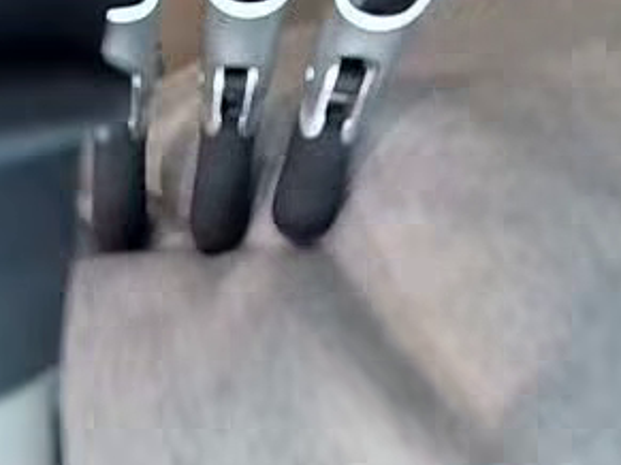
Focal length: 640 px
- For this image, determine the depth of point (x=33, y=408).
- I'd say 6.7 centimeters.
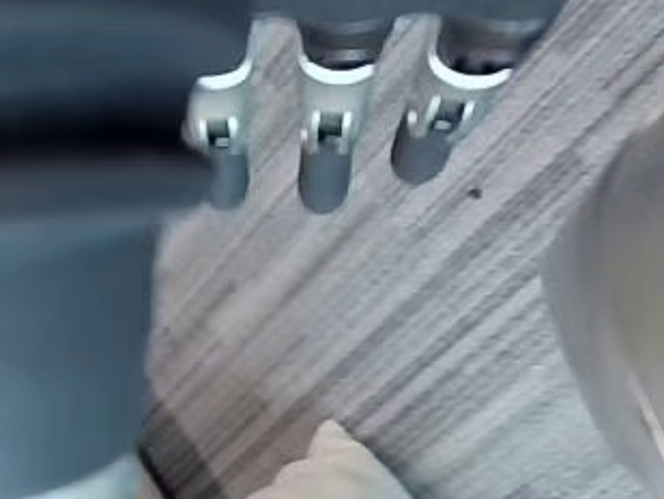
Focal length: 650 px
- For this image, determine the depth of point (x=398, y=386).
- I'd say 64.6 centimeters.
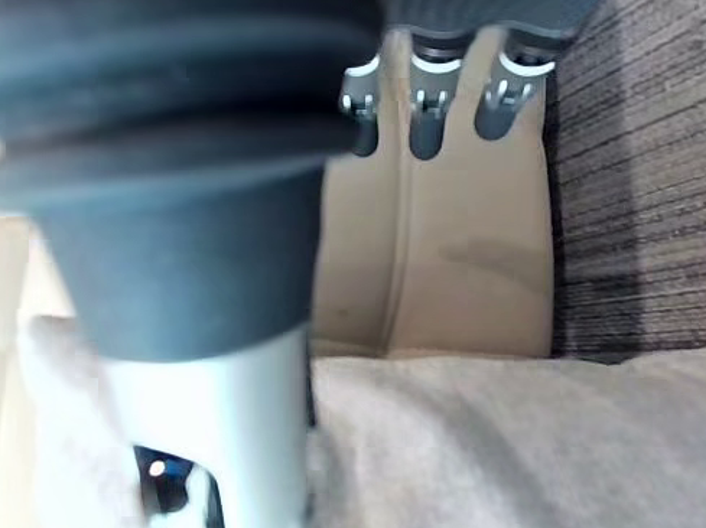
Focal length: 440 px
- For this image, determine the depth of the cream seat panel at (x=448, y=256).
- I'd say 35.6 centimeters.
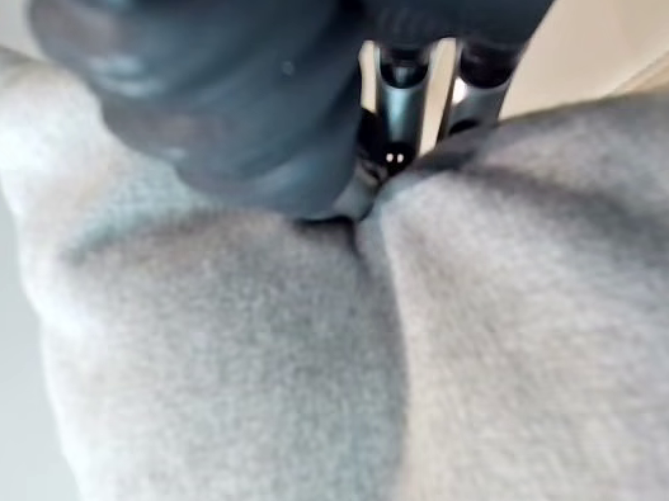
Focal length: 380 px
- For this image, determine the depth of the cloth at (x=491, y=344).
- I'd say 7.5 centimeters.
